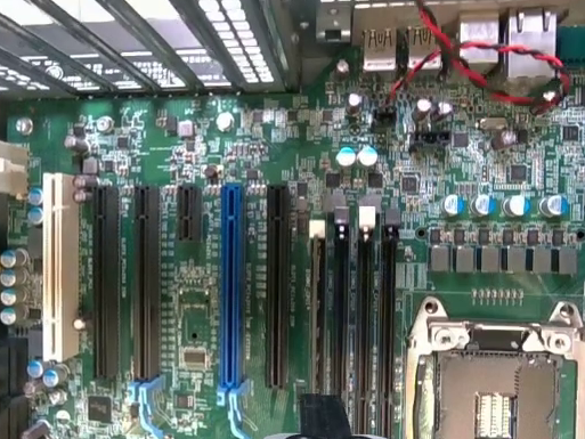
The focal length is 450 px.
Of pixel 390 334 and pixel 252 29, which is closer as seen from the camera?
pixel 252 29

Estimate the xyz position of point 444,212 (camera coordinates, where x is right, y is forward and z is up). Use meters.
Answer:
(0.067, 0.198, 0.003)

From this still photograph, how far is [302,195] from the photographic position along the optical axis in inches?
8.05

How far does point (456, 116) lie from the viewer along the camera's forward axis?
199 millimetres

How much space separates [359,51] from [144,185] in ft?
0.370

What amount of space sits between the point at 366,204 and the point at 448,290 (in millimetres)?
53

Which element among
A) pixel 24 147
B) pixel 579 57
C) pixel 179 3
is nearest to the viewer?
pixel 179 3

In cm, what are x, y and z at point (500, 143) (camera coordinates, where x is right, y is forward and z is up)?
(8.6, 18.8, 3.2)

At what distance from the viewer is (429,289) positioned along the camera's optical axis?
0.198 metres

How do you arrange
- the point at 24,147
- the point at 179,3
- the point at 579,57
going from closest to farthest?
the point at 179,3 < the point at 579,57 < the point at 24,147

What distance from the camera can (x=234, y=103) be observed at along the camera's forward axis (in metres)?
0.209

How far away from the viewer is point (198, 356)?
207 millimetres

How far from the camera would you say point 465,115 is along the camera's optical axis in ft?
0.651

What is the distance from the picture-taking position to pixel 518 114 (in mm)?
196

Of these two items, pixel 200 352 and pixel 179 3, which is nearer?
pixel 179 3

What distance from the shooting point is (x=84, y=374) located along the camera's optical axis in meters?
0.213

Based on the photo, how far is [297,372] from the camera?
0.664 feet

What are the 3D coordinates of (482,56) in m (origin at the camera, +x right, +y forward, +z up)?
(0.071, 0.171, 0.061)

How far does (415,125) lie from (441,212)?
40 mm

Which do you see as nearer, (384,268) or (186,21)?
(186,21)

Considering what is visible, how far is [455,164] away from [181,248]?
0.424 ft

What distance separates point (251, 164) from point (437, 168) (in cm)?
8.3

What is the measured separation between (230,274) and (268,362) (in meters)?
0.042
